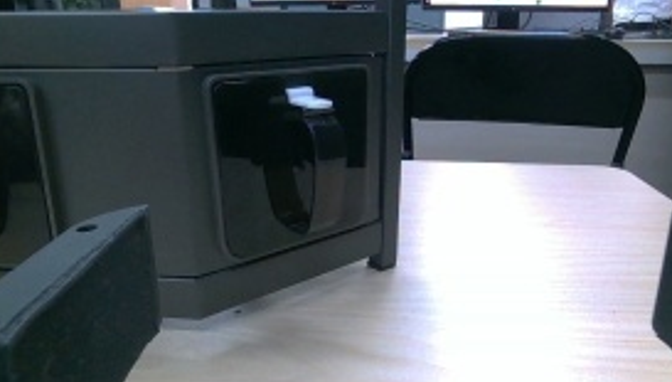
The spot at [296, 205] has a depth from the camera of 21 cm.
From where the picture was taken, the spot at [498, 267] is about 27 cm away.
Comparing the spot at [596, 144] and the spot at [624, 338], the more distant object is the spot at [596, 144].
The spot at [173, 304] appears at a camera distance of 20 cm.
The picture puts the spot at [436, 166] at a depth of 48 cm.
The distance separating the spot at [574, 183] and the spot at [498, 267] is roughly 20 cm.
